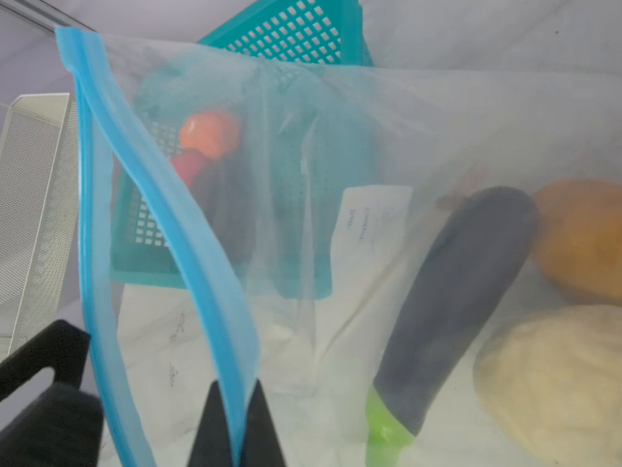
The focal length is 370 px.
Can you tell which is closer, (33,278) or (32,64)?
(33,278)

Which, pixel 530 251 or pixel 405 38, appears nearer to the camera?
pixel 530 251

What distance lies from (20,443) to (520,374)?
0.22 metres

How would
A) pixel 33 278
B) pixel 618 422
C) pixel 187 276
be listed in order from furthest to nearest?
pixel 33 278, pixel 618 422, pixel 187 276

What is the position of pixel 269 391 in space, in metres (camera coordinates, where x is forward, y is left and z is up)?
(0.290, 0.034, -0.108)

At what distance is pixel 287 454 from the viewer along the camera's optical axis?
0.966ft

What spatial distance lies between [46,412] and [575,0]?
0.38 meters

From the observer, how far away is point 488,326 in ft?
0.81

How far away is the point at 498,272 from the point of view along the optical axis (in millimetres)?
249

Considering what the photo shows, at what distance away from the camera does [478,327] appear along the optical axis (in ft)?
0.82

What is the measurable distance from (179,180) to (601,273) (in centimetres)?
23.0

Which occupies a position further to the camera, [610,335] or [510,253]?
[510,253]

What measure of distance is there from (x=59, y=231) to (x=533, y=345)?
1.592 ft

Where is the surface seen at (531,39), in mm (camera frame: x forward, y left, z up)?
(307, -162, 139)

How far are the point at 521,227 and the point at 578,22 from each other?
0.16m

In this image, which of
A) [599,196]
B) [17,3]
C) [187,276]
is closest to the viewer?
[187,276]

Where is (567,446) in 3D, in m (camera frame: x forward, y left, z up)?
(0.219, -0.116, -0.092)

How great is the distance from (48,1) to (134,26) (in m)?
0.14

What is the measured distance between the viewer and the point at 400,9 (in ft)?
1.22

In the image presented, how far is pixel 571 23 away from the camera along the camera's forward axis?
294 mm

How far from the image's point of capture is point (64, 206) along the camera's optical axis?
1.417ft

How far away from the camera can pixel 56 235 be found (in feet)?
1.40

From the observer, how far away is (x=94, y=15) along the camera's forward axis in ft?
1.73
